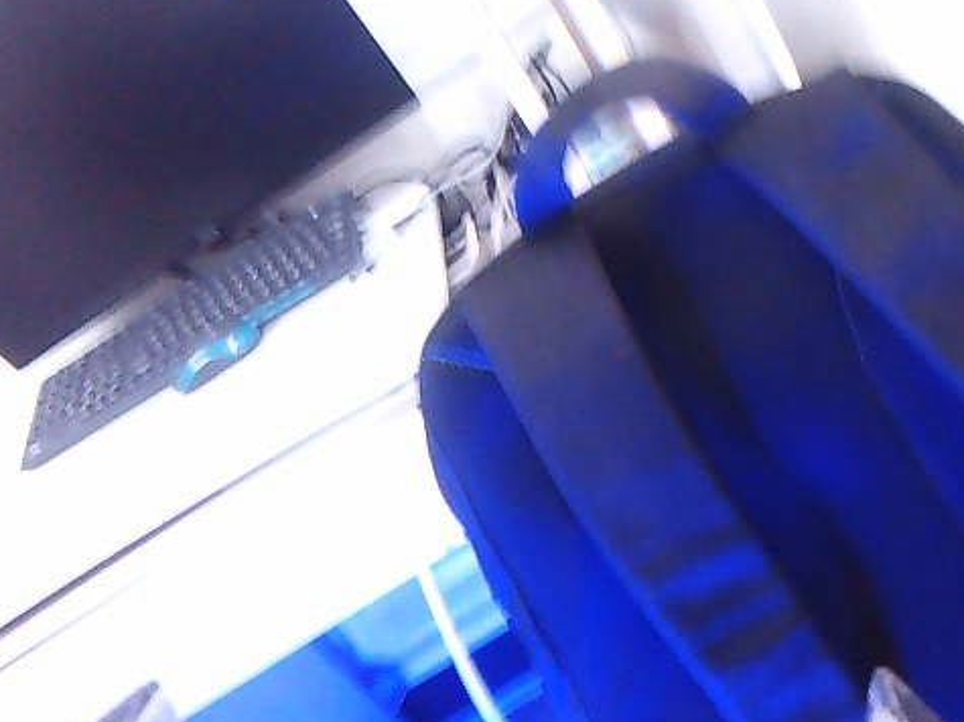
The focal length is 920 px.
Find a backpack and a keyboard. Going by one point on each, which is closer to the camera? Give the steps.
Backpack: at (764, 453), depth ≈ 41.1 cm
Keyboard: at (197, 319), depth ≈ 91.6 cm
Compare the depths: 41.1 < 91.6
Answer: backpack
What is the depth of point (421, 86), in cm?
102.1
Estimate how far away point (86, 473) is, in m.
0.87
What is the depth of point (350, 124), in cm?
92.3
